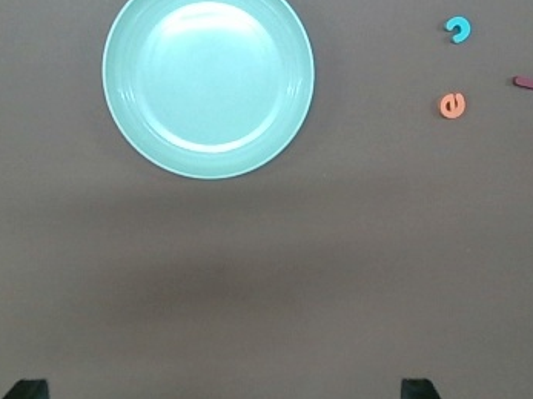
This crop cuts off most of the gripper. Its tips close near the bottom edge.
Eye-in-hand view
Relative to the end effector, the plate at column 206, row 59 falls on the left.
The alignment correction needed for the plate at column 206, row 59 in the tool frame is 46 millimeters left and 129 millimeters up.
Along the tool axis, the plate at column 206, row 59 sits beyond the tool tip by 424 millimeters.
